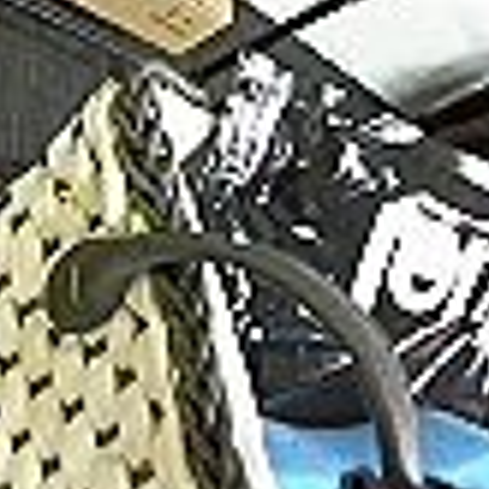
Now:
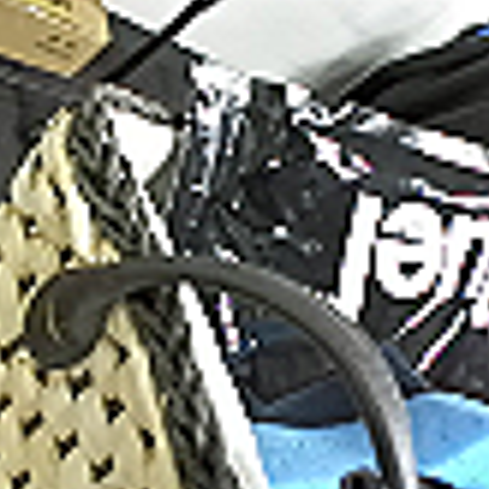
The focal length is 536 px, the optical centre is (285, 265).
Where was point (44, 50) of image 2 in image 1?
[158, 22]
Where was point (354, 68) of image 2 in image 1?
[456, 78]
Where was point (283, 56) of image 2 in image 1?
[387, 55]
